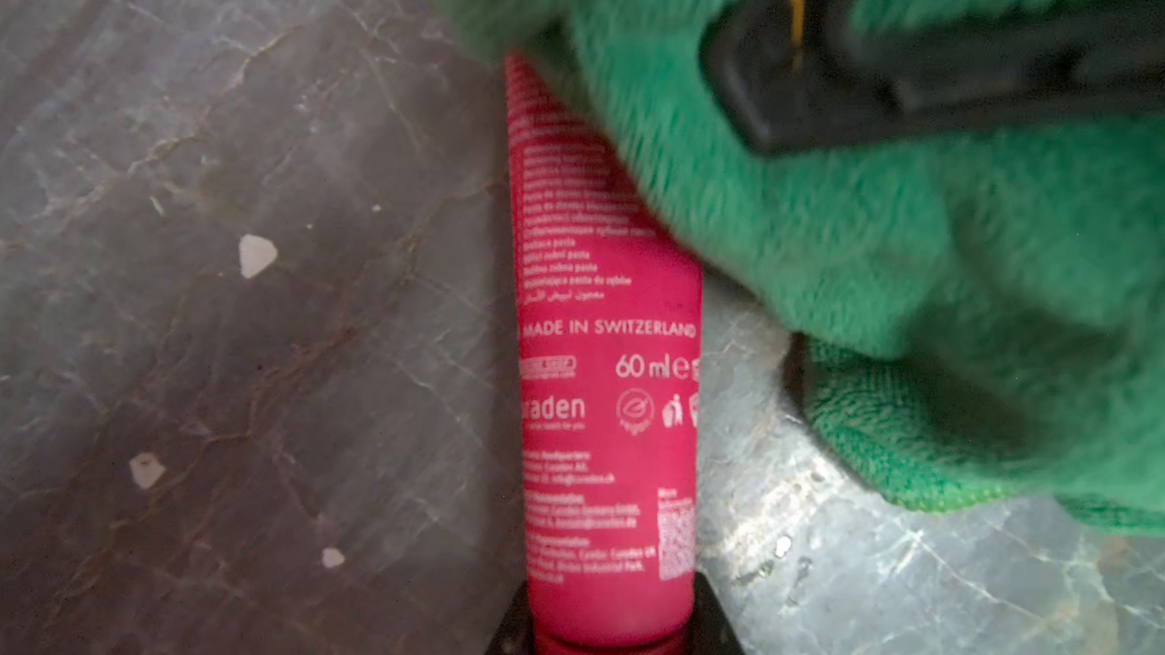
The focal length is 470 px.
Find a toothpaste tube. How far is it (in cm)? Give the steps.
Pixel: (609, 391)
Opposite edges: (521, 408), (698, 401)
Apparent size = sqrt((698 - 521)^2 + (408 - 401)^2) = 177 px
Actual size: about 3.1 cm
Depth = focal length * actual size / apparent size = 470 * 3.1 / 177 = 8.2 cm
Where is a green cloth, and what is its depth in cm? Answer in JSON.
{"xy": [958, 247], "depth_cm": 5.6}
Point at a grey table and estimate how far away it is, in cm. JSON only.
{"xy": [203, 357], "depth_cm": 10.1}
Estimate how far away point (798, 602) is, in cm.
9.9
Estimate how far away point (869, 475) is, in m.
0.10
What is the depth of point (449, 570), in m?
0.10
